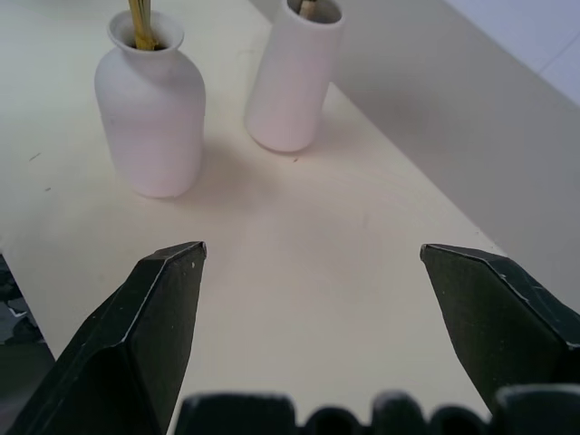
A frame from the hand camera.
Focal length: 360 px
When you look at this picture and think about how far things are from the camera, which would you say is nearer, the rounder vase at x=152, y=108 or the spot at x=292, y=76? Tell me briefly.
Answer:
the rounder vase
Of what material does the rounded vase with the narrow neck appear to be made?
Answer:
The rounded vase appears to be made of matte ceramic.
From this vantage point, how far off is pixel x=323, y=57? (in mm) Answer in a sentence.
Answer:
I'd say 315 millimeters.
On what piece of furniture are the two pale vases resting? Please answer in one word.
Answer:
Table
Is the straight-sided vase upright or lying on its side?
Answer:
The straight-sided vase is upright.
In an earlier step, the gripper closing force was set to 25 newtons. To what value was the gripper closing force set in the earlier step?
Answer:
The gripper closing force was set to 25 newtons.
